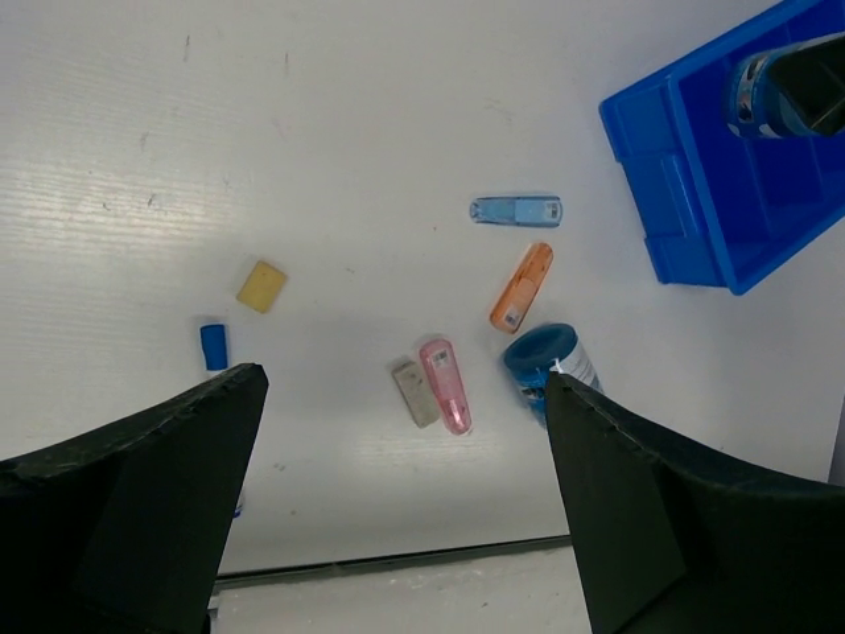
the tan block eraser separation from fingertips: 24.4 centimeters
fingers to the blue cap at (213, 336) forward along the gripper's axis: 13.6 centimeters
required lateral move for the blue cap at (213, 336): left
